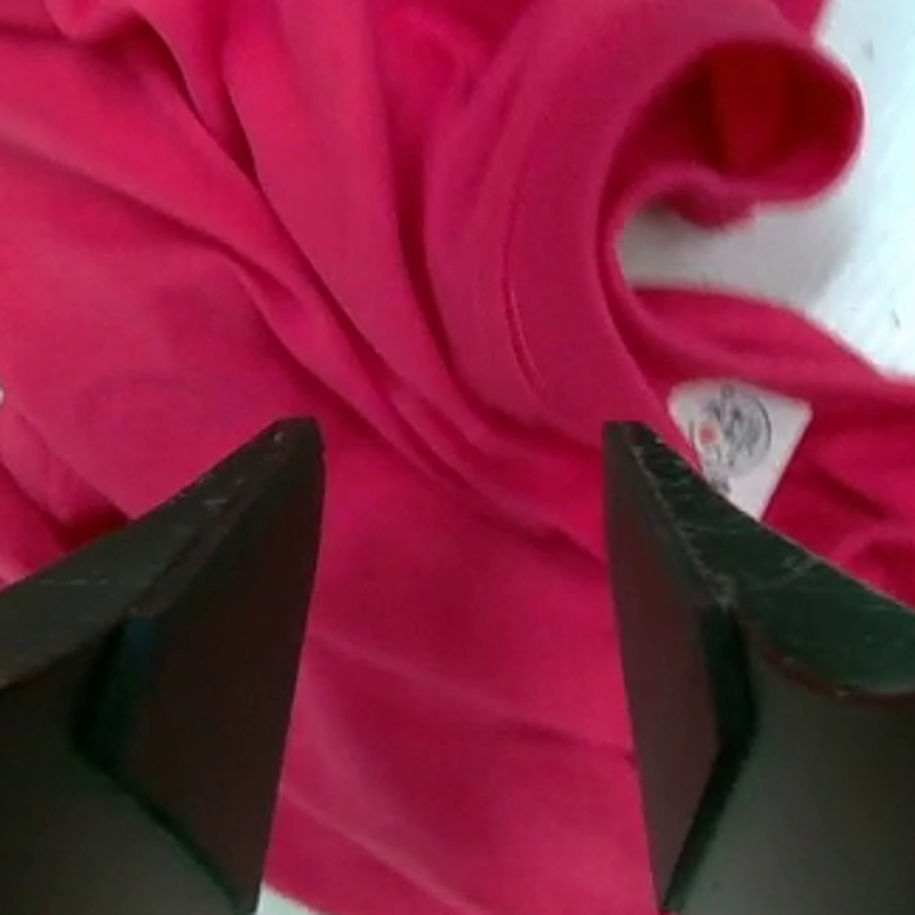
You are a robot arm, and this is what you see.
Looking down the gripper's axis, the fingertips are behind the t-shirt at (295, 1) by 9.8cm.
The left/right displacement of the t-shirt at (295, 1) relative to the tool tip is 3.2cm left.
